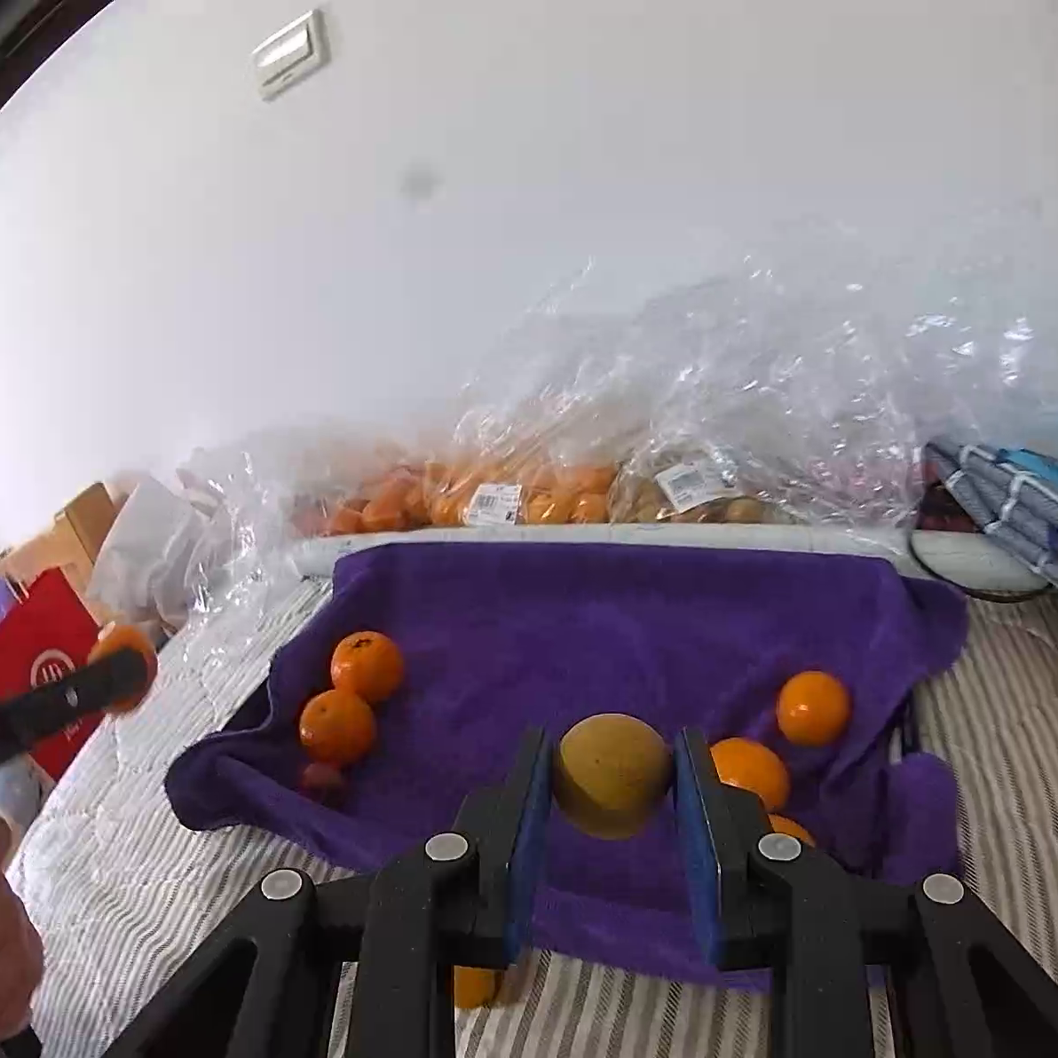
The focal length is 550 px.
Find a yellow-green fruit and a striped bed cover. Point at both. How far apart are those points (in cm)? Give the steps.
Yellow-green fruit: pixel (613, 762), depth ≈ 10.8 cm
Striped bed cover: pixel (638, 1051), depth ≈ 13.4 cm
Offset in the image plane ≈ 11.4 cm
Depth offset = 13.4 − 10.8 = 2.6 cm
Straight-line distance = √(offset in the image plane² + depth offset²) = √(11.4² + 2.6²) = 11.7 cm
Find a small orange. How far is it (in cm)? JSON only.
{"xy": [816, 706], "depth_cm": 20.7}
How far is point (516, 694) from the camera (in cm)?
27.7
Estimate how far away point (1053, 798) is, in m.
0.168
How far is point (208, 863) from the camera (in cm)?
20.7
